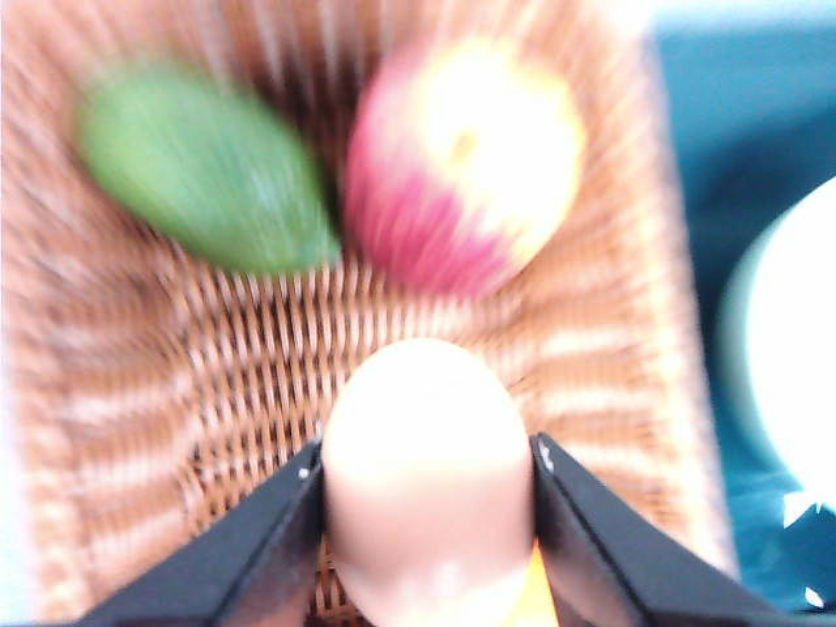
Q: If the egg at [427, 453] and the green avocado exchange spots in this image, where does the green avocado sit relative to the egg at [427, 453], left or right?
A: Right
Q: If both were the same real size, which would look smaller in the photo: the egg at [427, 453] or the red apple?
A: The red apple
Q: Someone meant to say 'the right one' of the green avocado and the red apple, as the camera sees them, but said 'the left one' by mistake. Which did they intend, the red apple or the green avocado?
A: The red apple
